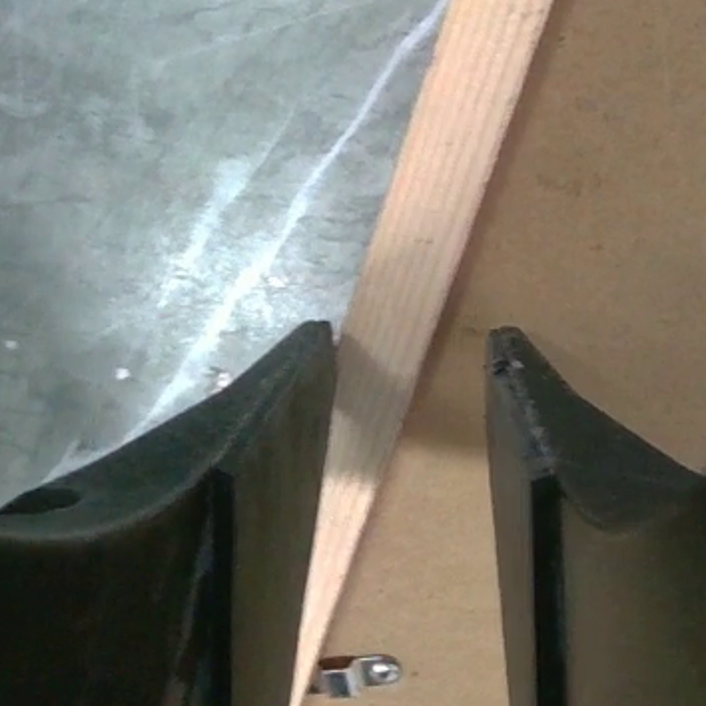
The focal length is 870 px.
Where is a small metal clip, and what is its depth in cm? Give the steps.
Pixel: (348, 675)
Edge pixels: (313, 678), (401, 673)
Apparent size = sqrt((401 - 313)**2 + (678 - 673)**2) = 88 px
Physical size ~ 1.9 cm
Depth = focal length * physical size / apparent size = 870 * 1.9 / 88 = 18.8 cm
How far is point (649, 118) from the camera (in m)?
0.155
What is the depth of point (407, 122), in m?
0.157
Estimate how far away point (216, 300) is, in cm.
16.8
